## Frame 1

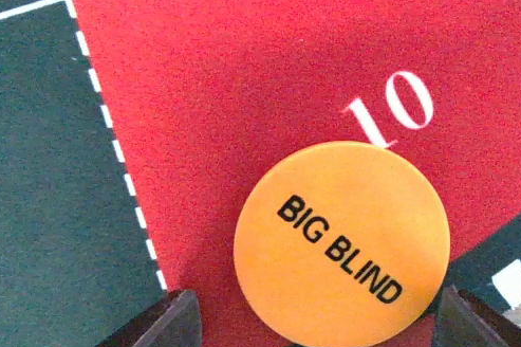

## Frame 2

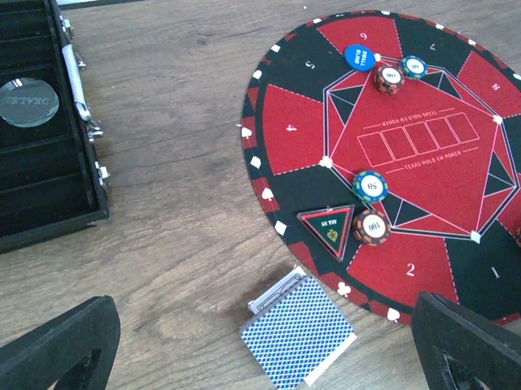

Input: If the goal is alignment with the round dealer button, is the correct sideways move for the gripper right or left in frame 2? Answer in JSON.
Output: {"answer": "left"}
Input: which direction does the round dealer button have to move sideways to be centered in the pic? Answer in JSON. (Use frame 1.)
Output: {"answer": "left"}
